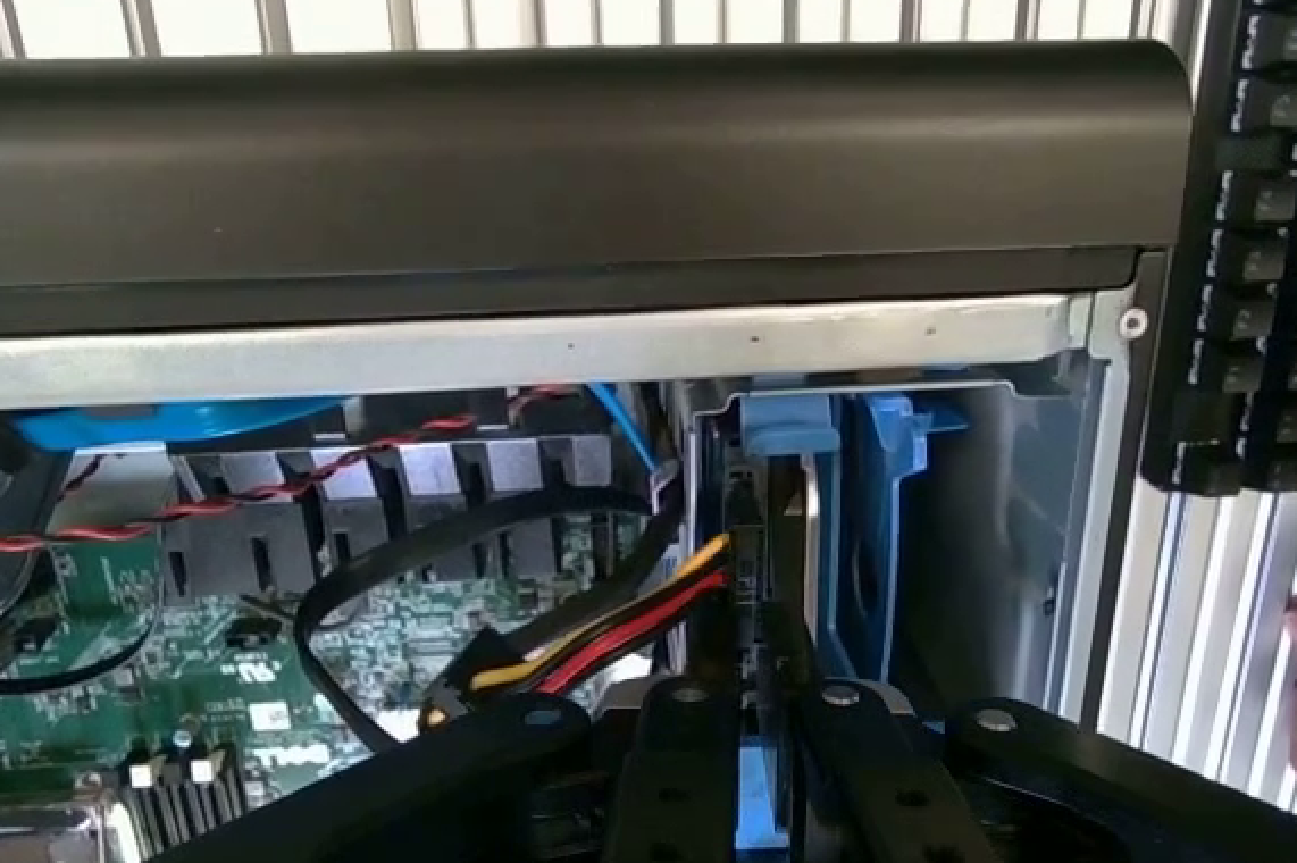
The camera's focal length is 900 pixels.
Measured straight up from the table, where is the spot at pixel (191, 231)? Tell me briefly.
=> Its height is 174 mm.
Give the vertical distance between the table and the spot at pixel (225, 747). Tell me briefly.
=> It's 22 mm up.
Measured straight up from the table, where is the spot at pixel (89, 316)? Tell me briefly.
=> It's 173 mm up.
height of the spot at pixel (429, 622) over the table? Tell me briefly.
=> It's 22 mm up.
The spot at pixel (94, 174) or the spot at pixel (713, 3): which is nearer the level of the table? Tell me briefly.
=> The spot at pixel (713, 3) is lower.
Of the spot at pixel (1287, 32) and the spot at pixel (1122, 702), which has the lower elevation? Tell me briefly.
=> The spot at pixel (1122, 702) is lower.
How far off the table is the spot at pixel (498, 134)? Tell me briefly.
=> Its height is 173 mm.
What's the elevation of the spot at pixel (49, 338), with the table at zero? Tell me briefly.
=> It's 173 mm up.
